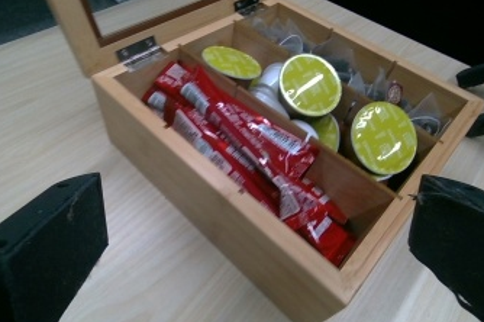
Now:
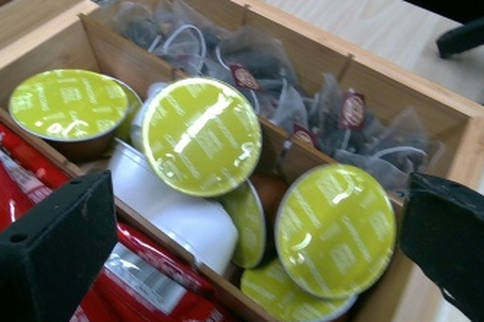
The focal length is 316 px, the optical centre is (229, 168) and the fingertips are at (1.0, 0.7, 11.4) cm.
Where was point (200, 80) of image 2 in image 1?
[312, 56]
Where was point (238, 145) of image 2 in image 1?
[329, 93]
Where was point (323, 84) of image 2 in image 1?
[377, 78]
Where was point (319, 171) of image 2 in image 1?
[376, 104]
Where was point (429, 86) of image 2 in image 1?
[444, 82]
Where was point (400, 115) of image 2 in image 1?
[424, 98]
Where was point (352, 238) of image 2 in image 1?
[392, 142]
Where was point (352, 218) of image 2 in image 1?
[393, 131]
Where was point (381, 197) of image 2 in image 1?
[410, 125]
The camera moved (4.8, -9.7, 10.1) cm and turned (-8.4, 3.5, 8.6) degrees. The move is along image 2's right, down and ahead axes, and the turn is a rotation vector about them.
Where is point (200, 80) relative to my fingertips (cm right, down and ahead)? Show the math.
In image 1: (312, 56)
Lens distortion: small
With the camera's turn undone = (312, 56) rotated by (8.4, -3.5, -8.6) degrees = (275, -8)
Disparity in y = -8 − 80 = -88 px
Pixels from centre = -8 − 168 = -176 px
Depth = (focal length × move down − pixels from centre × move ahead) ÷ disparity = (316 × (-9.7) − (-176) × 10.1) ÷ (-88) = (-3065.2 − (-1777.6)) ÷ (-88) = -1287.6 ÷ (-88) = 14.6 cm
Right of the camera = (x − centre x) × depth ÷ focal length = (200 − 229) × 14.6 ÷ 316 = -1.3 cm
Down from the camera = (y − centre y) × depth ÷ focal length = (80 − 168) × 14.6 ÷ 316 = -4.1 cm
Offset = (right, down, depth) − fingertips = (-1.3, -4.1, 14.6) − (1.0, 0.7, 11.4) = (-2.3, -4.8, 3.2) cm
Would the fingertips close on that exact spot? no
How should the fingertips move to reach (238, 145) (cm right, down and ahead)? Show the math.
In image 1: (329, 93)
Lens distortion: small
With the camera's turn undone = (329, 93) rotated by (8.4, -3.5, -8.6) degrees = (296, 30)
Disparity in y = 30 − 145 = -115 px
Pixels from centre = 30 − 168 = -138 px
Depth = (focal length × move down − pixels from centre × move ahead) ÷ disparity = (316 × (-9.7) − (-138) × 10.1) ÷ (-115) = (-3065.2 − (-1393.8)) ÷ (-115) = -1671.4 ÷ (-115) = 14.5 cm
Right of the camera = (x − centre x) × depth ÷ focal length = (238 − 229) × 14.5 ÷ 316 = 0.4 cm
Down from the camera = (y − centre y) × depth ÷ focal length = (145 − 168) × 14.5 ÷ 316 = -1.1 cm
Offset = (right, down, depth) − fingertips = (0.4, -1.1, 14.5) − (1.0, 0.7, 11.4) = (-0.6, -1.8, 3.1) cm
Would the fingertips close on that exact spot? no
